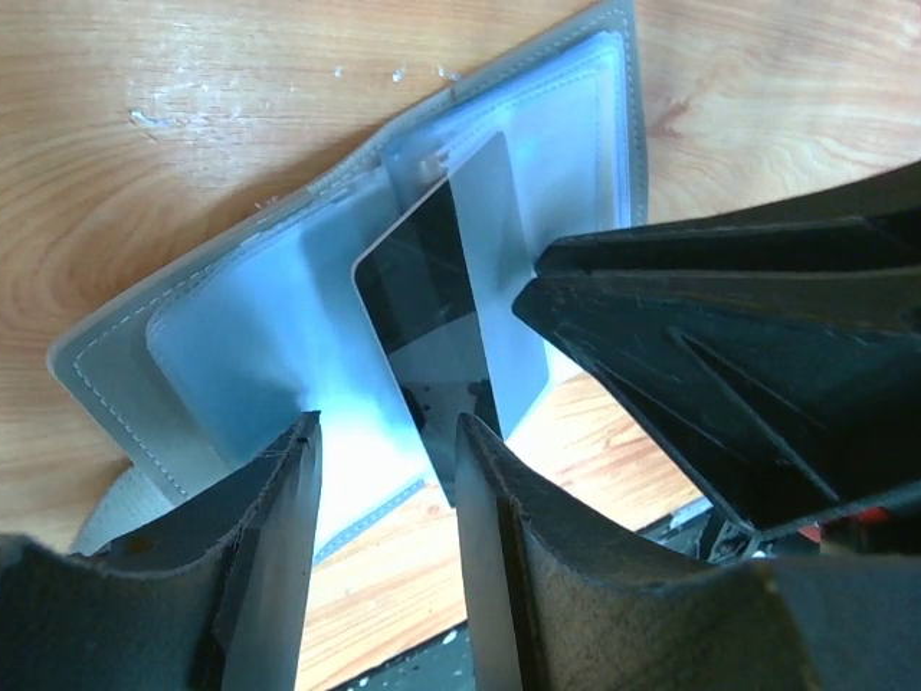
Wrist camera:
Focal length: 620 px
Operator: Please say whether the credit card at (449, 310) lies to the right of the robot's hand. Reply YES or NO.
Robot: YES.
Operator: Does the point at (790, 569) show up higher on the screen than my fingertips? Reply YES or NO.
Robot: NO.
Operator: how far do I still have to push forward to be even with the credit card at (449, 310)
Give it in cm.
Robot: Around 1.8 centimetres.
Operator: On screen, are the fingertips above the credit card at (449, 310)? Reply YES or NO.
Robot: NO.
